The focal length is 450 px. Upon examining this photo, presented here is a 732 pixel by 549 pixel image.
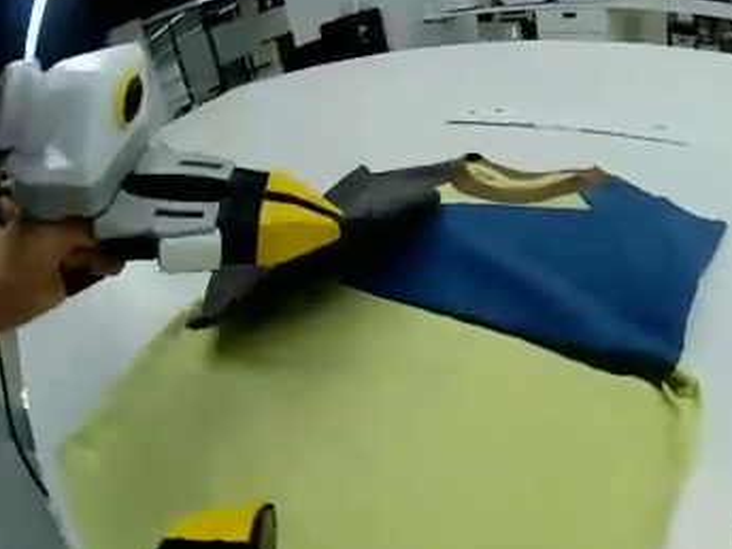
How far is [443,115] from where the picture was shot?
0.57 metres

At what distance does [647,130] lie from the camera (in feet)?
1.26

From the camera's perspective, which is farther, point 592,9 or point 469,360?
point 592,9

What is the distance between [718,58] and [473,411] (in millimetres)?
890

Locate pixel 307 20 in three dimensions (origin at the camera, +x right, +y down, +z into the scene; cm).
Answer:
(-55.0, -184.1, 292.9)

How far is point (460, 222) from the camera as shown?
0.32 metres

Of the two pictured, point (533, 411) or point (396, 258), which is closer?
point (533, 411)

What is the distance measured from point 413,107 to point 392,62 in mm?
533

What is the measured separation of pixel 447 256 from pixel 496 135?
239 millimetres

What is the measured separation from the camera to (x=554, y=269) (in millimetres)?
246

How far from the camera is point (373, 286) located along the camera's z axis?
0.959ft

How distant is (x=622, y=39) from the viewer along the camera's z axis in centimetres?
194.6

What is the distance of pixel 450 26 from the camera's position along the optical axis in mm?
2654

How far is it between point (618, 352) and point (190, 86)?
674.8 cm

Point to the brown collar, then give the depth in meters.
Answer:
(507, 177), 0.362 meters

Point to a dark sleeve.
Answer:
(356, 213)

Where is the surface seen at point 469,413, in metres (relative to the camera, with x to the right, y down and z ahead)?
(0.045, 0.064, 0.194)

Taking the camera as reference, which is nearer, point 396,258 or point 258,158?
point 396,258

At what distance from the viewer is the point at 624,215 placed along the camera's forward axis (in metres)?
0.27

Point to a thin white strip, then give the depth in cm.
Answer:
(571, 128), 43.0 cm
